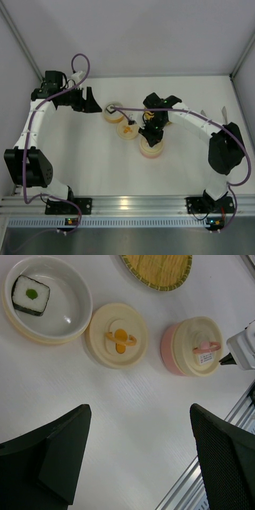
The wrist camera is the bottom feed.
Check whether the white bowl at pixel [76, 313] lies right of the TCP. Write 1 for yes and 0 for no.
0

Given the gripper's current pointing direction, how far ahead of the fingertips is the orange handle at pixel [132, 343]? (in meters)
The gripper's remaining advance to be level with the orange handle at pixel [132, 343] is 0.196 m.

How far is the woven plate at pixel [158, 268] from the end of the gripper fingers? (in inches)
The woven plate at pixel [158, 268] is located 14.3 in from the end effector's fingertips.

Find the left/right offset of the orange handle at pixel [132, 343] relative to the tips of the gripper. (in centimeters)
With respect to the gripper tips, the lateral displacement of the orange handle at pixel [132, 343] is 1.1 cm left.

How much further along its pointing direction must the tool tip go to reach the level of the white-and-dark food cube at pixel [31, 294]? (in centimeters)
The remaining forward travel before the fingers are even with the white-and-dark food cube at pixel [31, 294] is 18.6 cm.

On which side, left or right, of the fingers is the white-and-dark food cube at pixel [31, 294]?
For alignment with the white-and-dark food cube at pixel [31, 294], the direction of travel is left.

